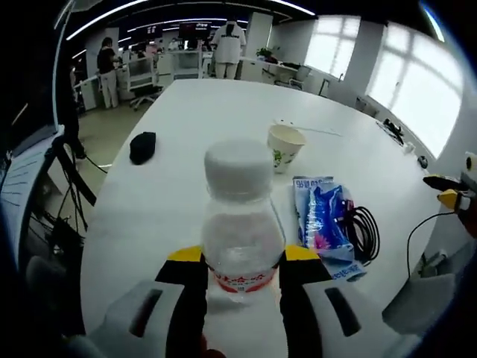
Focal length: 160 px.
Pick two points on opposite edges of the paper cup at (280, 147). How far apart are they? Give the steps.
True span ≈ 6.2 cm
Edges: (267, 138), (294, 157)
Apparent span = √((294 − 267)² + (157 − 138)²) = 33 px
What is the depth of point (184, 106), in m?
0.491
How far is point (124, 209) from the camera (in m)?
0.208
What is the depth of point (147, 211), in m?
0.217
